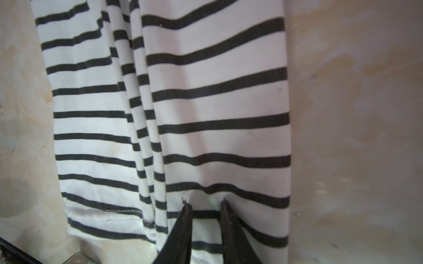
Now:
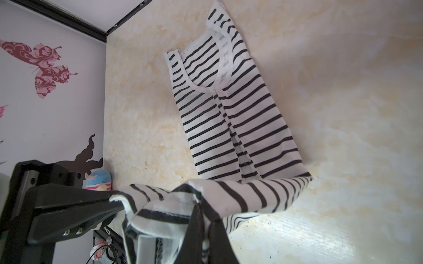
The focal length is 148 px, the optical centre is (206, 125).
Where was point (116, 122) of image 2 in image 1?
out of view
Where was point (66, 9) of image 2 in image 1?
out of view
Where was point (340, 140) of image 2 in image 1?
out of view
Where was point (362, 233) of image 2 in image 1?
out of view
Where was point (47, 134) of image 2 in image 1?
out of view
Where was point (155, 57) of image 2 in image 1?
out of view
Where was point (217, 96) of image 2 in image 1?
out of view
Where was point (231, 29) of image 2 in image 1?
out of view
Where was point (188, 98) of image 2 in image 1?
out of view
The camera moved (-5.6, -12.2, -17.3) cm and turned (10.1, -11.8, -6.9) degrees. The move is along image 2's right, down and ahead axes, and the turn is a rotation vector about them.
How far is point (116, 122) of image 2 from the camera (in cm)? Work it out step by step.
In image 1: out of view, so can't triangulate
Depth by eye: about 53.8 cm
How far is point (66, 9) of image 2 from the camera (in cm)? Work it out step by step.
In image 1: out of view, so can't triangulate
Depth by eye: about 52.5 cm
